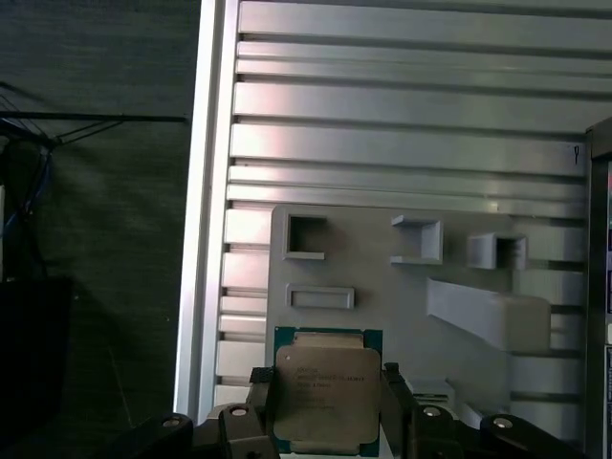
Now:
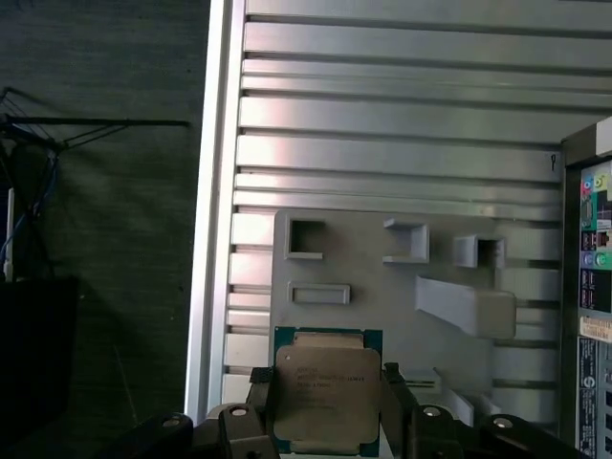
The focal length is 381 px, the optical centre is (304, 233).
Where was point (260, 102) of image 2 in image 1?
[256, 88]
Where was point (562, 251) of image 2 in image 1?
[588, 252]
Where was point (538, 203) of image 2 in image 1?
[560, 198]
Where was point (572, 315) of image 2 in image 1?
[598, 321]
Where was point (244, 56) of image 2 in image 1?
[239, 38]
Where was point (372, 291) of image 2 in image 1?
[378, 294]
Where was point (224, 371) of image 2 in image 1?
[216, 381]
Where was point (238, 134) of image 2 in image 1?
[232, 122]
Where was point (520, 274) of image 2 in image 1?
[538, 277]
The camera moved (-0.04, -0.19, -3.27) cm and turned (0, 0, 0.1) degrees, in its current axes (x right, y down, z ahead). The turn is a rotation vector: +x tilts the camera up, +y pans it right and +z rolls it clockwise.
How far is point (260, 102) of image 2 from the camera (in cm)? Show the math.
Match in image 1: (256, 88)
Lens distortion: small
With the camera's turn undone = (256, 88) rotated by (0, 0, -0.1) degrees = (256, 88)
Parallax in y = 88 - 102 = -14 px
Pixels from centre = 88 - 233 = -145 px
Depth = (focal length × move down - pixels from centre × move ahead) / parallax = (381 × (-0.19) - (-145) × (-3.27)) / (-14) = (-72.39 - 474.15) / (-14) = -546.54 / (-14) = 39.0 cm
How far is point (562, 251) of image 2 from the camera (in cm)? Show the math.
Match in image 1: (588, 252)
Lens distortion: small
With the camera's turn undone = (588, 252) rotated by (0, 0, -0.1) degrees = (588, 252)
Parallax in x = 588 - 562 = 26 px
Pixels from centre = 588 - 304 = 284 px
Depth = (focal length × move right - pixels from centre × move ahead) / parallax = (381 × (-0.04) - 284 × (-3.27)) / 26 = (-15.24 - (-928.68)) / 26 = 913.44 / 26 = 35.1 cm
